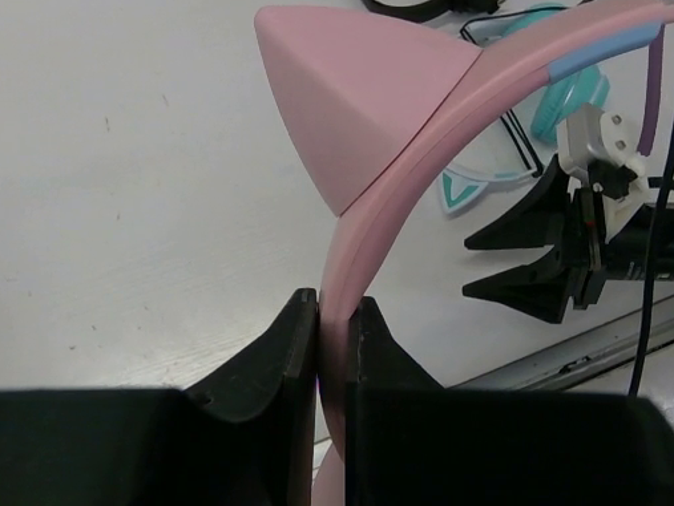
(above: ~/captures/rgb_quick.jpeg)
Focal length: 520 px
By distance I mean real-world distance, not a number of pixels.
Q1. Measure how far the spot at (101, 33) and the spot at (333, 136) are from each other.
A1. 22.2 inches.

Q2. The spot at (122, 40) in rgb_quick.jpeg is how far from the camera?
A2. 22.4 inches.

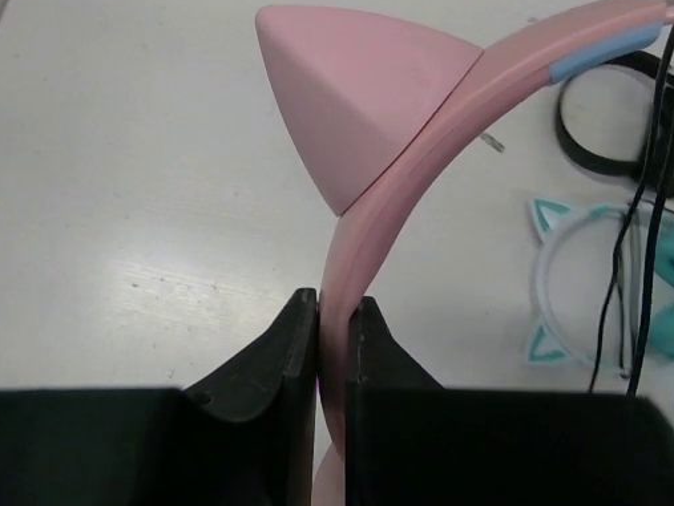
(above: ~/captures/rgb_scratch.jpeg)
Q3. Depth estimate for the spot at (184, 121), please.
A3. 21.5 inches.

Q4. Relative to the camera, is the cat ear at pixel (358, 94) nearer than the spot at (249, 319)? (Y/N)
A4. Y.

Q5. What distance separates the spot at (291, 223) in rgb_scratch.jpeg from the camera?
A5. 20.8 inches.

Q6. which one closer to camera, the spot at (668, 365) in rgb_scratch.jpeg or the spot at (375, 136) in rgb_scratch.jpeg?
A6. The spot at (375, 136) in rgb_scratch.jpeg.

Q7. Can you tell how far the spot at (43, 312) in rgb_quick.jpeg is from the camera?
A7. 19.9 inches.

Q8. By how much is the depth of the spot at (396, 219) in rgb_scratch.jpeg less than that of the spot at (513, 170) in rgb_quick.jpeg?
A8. 16.6 inches.

